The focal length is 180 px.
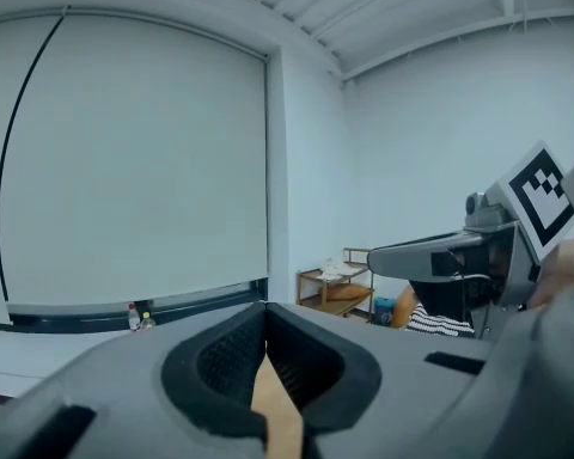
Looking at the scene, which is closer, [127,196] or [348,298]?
[127,196]

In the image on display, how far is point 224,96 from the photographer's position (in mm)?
1083

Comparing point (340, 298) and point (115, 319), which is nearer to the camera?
point (115, 319)

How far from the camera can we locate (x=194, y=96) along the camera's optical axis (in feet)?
3.076

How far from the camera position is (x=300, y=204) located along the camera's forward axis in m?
1.342

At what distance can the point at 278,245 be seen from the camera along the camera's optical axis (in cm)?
135.2

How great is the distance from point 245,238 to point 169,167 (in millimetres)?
699

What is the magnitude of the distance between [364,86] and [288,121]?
1.374 m

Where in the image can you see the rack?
[336,283]

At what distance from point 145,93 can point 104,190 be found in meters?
0.646

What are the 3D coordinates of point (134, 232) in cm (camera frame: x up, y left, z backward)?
(-3.0, 82.9, -79.0)

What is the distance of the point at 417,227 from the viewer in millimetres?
1563

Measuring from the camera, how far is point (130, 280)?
0.779 metres

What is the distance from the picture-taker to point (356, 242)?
1951mm

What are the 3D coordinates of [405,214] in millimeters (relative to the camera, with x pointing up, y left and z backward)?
(131, -1172, -1636)

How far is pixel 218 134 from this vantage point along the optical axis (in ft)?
3.558

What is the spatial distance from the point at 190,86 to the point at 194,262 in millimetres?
1199

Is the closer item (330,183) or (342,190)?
(330,183)
